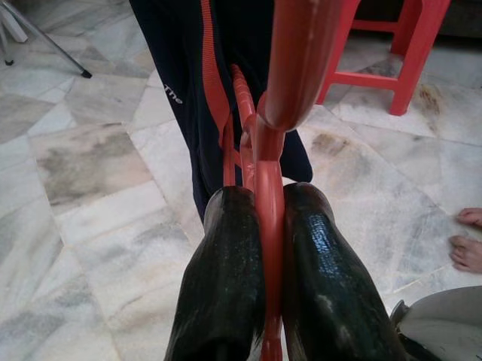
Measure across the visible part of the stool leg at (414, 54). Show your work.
Actual size ≈ 6.1 cm
Edge pixels: (406, 51), (425, 59)
Size in pixels = √((425 − 406)² + (59 − 51)²) = 21 px
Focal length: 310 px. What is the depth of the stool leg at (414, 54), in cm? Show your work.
Depth = focal length × actual size ÷ size in pixels = 310 × 6.1 ÷ 21 = 90.0 cm
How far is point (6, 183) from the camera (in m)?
1.012
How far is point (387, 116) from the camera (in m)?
1.094
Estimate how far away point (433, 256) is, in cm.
82.6
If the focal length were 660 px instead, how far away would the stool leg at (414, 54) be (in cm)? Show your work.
Depth = focal length × actual size ÷ size in pixels = 660 × 6.1 ÷ 21 = 191.7 cm
